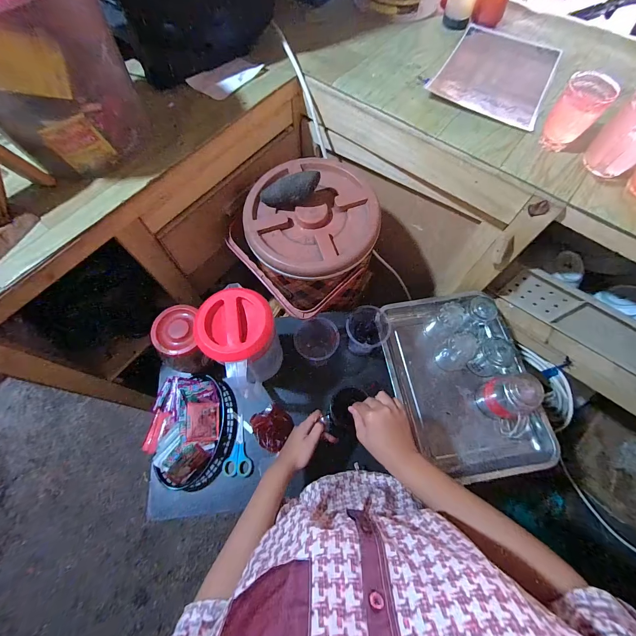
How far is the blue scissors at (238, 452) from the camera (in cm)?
62.8
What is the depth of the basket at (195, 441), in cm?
61.3
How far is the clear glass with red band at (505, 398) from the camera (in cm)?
60.6
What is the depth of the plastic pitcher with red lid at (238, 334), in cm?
59.1
